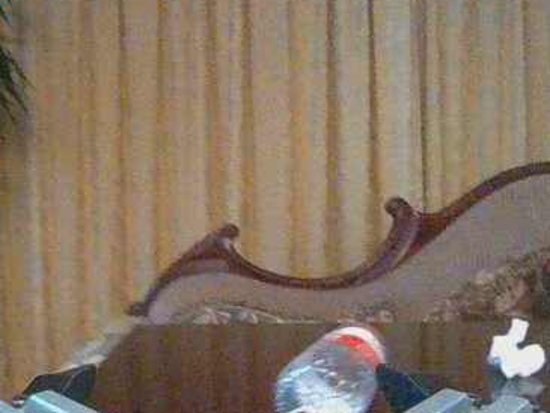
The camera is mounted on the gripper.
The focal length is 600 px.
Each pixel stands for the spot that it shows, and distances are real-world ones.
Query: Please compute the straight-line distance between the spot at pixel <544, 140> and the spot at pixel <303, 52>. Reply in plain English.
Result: The vector from the spot at pixel <544, 140> to the spot at pixel <303, 52> has a length of 106.2 cm.
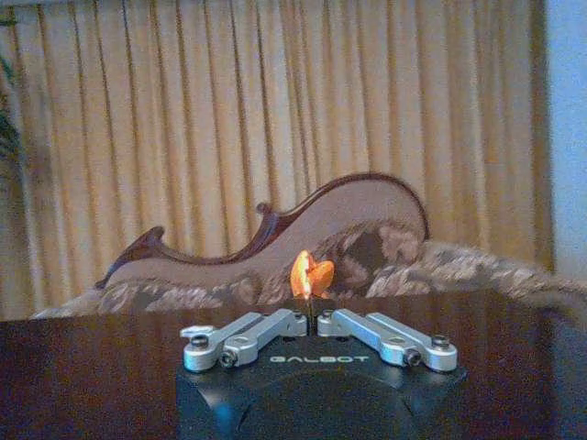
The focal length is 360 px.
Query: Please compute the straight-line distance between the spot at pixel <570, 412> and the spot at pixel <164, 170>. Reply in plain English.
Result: The vector from the spot at pixel <570, 412> to the spot at pixel <164, 170> has a length of 233.8 cm.
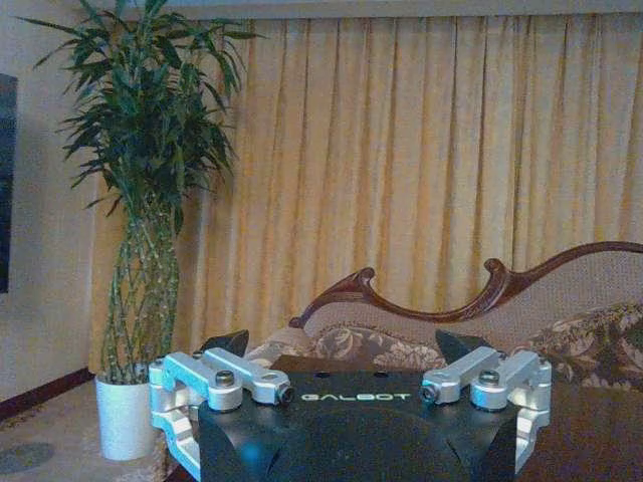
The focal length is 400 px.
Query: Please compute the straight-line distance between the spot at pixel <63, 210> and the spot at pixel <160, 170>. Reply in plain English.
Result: The vector from the spot at pixel <63, 210> to the spot at pixel <160, 170> has a length of 98.8 cm.
